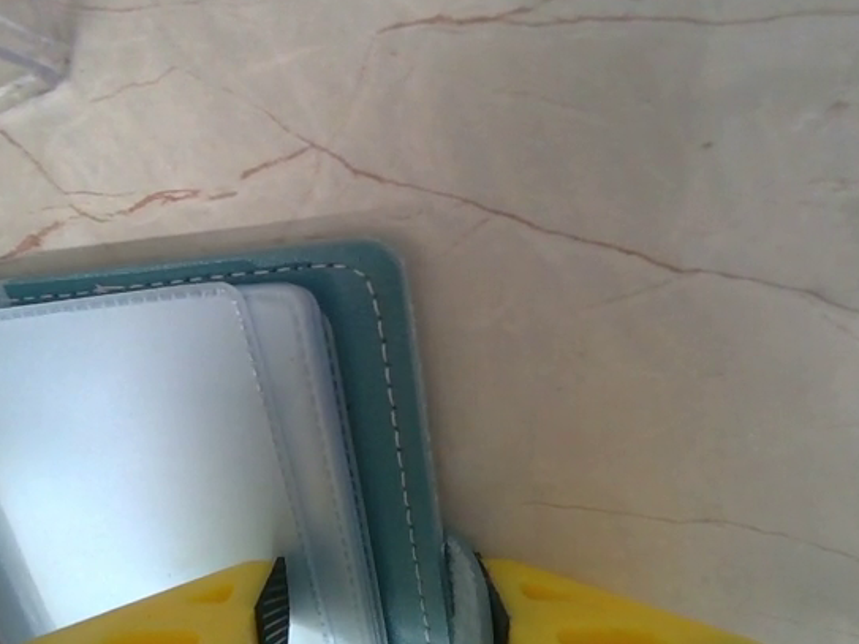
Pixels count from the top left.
Could you estimate how far the card holder at x=106, y=451 is from the fingertips of the gripper in meters? Digits only.
Answer:
0.046
